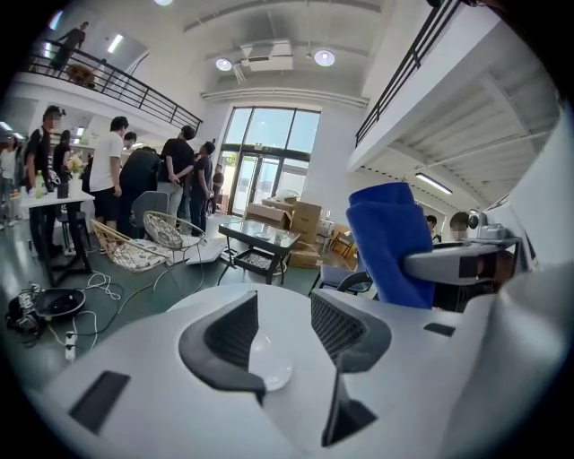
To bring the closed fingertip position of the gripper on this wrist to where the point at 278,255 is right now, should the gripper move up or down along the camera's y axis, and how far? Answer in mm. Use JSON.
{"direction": "down", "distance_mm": 161}

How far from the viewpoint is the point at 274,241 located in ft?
3.293

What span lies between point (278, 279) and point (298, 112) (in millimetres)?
5346

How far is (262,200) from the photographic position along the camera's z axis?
129.93 inches

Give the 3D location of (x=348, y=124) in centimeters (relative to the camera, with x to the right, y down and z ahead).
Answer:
(203.0, -332.7, 351.4)

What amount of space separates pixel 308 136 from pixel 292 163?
1.091 m

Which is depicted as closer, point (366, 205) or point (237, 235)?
point (366, 205)

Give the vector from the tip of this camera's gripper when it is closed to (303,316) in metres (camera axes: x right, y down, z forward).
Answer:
(0.048, 0.222, 0.260)

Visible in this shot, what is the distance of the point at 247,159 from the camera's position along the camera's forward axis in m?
4.534

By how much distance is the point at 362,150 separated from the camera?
247.6 centimetres

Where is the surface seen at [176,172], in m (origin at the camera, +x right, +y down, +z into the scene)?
(-1.492, -0.751, 1.489)

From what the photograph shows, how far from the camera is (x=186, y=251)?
165.6cm

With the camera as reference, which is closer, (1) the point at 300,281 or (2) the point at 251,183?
(1) the point at 300,281

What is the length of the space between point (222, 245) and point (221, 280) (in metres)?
0.494

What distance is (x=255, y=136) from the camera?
14.360 ft

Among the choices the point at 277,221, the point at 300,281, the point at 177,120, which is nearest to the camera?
the point at 300,281

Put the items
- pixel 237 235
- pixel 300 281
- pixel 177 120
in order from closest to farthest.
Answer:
pixel 237 235 → pixel 300 281 → pixel 177 120

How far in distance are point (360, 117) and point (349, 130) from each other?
0.655m

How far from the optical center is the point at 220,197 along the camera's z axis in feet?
14.916

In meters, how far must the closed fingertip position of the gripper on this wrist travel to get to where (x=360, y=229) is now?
0.085

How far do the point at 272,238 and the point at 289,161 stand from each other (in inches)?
156.76

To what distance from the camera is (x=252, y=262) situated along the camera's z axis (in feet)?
4.234

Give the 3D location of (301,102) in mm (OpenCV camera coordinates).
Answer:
(561, -4254, 3638)

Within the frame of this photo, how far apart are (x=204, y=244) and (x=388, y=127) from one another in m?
3.313

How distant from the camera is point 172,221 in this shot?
1.662 meters

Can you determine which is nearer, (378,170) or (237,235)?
(237,235)

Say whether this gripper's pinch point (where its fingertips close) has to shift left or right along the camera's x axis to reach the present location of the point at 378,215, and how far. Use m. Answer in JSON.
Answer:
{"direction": "right", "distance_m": 0.081}
